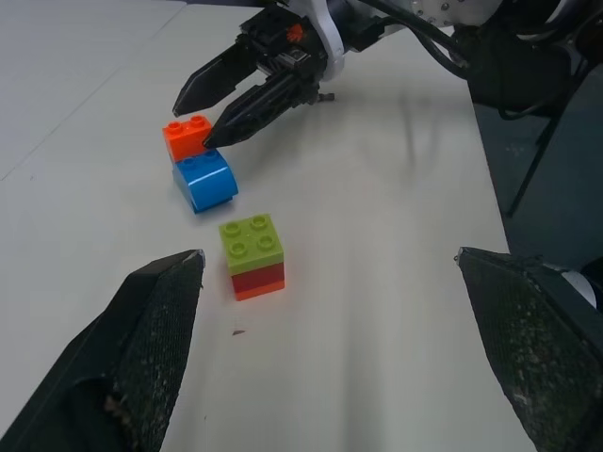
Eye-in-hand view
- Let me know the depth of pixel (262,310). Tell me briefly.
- Roughly 21.5 centimeters.
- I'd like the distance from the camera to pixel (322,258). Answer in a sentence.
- Its depth is about 24.0 centimeters.
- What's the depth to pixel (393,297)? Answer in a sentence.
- It's about 22.1 centimeters away.
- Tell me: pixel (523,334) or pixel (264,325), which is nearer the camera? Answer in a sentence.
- That's pixel (523,334).
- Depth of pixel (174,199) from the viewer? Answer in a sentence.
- The depth is 27.5 centimeters.
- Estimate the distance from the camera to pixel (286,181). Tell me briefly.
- 28.8 centimeters.
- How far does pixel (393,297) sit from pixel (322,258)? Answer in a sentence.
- I get 5.0 centimeters.
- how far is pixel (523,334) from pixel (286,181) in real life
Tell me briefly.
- About 23.0 centimeters.
